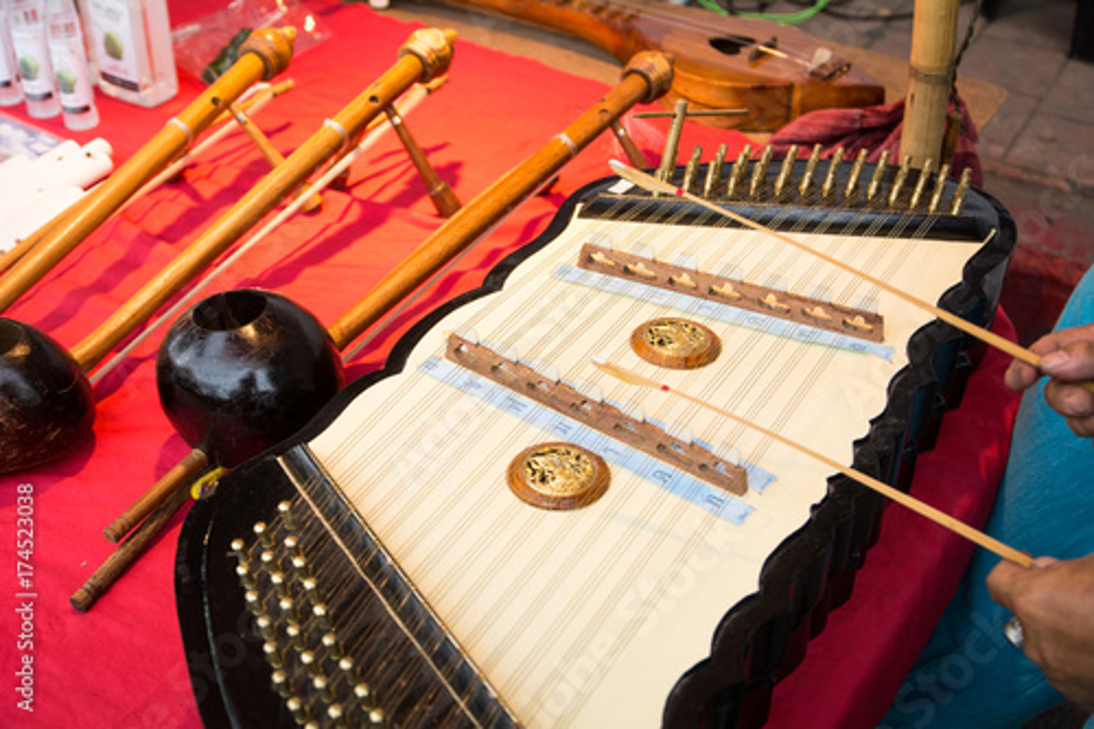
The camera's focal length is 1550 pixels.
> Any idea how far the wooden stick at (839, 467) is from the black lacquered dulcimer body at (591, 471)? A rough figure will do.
~169 millimetres
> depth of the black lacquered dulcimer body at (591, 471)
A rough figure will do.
~1046 millimetres
